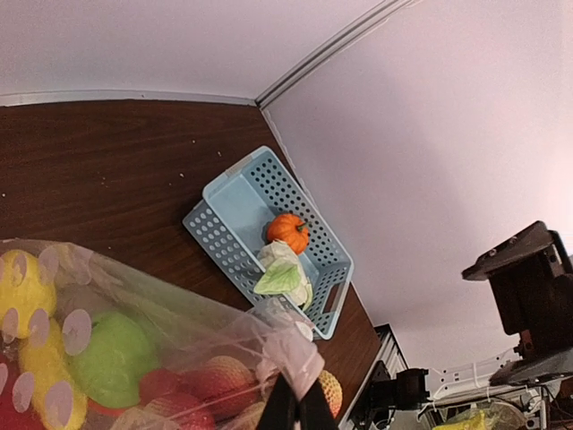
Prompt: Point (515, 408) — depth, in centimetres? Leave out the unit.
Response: 58.7

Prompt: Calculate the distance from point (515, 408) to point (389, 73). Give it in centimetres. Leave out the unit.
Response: 96.5

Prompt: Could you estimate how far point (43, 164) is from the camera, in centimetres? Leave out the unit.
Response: 28.8

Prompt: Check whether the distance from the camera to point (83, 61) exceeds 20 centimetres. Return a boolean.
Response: true

